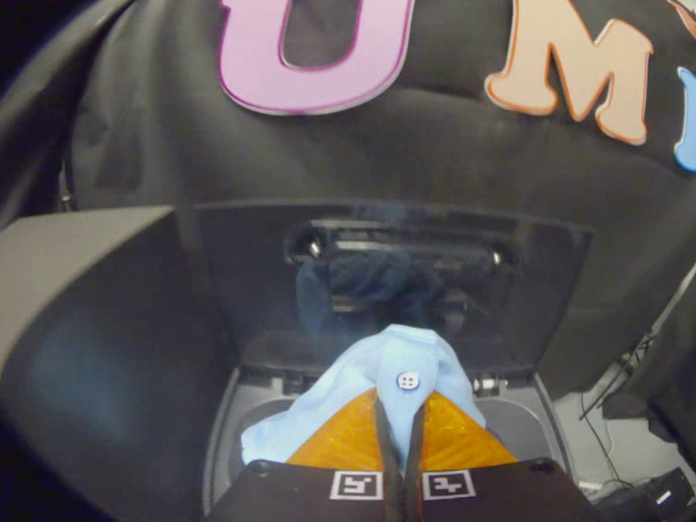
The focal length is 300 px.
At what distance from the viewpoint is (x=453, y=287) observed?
0.24m

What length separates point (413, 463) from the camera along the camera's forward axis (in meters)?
0.07

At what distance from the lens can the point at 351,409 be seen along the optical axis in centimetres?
11.1

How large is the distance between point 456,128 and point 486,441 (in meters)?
0.39

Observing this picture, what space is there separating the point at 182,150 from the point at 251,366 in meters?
0.37

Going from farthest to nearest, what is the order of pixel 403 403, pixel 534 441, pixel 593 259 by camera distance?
pixel 593 259 → pixel 534 441 → pixel 403 403

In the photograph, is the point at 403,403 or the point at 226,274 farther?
the point at 226,274

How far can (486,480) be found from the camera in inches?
2.08

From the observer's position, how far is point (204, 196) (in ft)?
1.41

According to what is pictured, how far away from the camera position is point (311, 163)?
391mm

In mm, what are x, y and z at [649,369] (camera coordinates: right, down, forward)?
(1058, 459, 616)

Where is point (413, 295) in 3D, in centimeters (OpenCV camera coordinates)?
(5.5, 3.4, 25.3)

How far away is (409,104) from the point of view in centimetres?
33.2

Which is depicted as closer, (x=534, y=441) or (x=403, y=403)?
(x=403, y=403)

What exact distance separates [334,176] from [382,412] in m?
0.35

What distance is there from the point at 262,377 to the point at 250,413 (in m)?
0.05

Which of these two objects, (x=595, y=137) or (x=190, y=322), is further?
(x=595, y=137)

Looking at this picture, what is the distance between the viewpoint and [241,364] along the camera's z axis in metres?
0.33

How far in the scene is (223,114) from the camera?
36.1cm

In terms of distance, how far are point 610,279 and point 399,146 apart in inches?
19.82

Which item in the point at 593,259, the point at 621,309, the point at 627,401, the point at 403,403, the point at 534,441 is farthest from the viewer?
the point at 627,401

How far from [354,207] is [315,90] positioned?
9.35 inches

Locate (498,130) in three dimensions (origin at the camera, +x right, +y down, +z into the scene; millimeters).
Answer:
(189, -203, 333)
